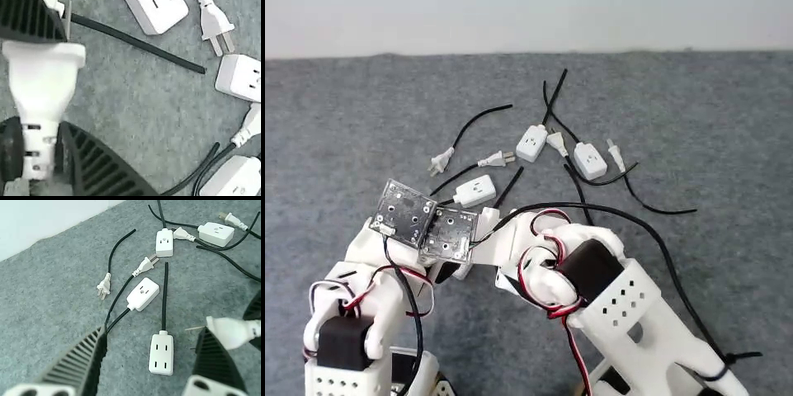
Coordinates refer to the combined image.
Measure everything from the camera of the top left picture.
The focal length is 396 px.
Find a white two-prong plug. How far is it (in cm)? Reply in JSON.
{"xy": [43, 78], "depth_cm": 13.7}
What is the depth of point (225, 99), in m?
0.324
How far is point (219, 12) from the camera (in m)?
0.311
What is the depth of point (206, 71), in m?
0.318
